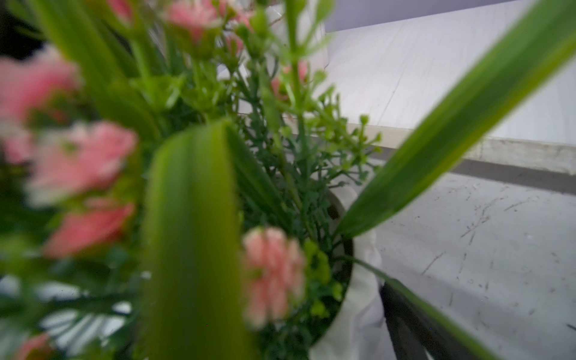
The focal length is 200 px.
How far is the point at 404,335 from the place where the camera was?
0.082 meters

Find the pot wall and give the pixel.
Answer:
(361, 299)

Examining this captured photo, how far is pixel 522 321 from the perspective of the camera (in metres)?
0.102

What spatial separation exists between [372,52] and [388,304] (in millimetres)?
216

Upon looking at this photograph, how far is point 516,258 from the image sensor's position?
119mm

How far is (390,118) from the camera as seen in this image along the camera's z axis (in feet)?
0.438

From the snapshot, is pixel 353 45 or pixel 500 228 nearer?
pixel 500 228

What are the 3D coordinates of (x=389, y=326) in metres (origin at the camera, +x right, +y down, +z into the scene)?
(0.047, 0.062, 0.090)

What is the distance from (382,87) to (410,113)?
0.137 feet

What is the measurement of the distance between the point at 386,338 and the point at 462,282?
0.182 feet

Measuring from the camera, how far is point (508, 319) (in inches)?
4.09

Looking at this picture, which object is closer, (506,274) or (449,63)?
(506,274)

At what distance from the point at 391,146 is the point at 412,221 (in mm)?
57

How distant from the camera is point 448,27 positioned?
7.73 inches

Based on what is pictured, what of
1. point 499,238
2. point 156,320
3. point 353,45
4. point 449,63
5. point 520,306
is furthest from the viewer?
point 353,45

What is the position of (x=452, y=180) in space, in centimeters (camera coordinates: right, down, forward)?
(13.6, 0.3, 16.3)

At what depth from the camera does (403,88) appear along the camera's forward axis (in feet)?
0.496

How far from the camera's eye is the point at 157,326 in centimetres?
3.1
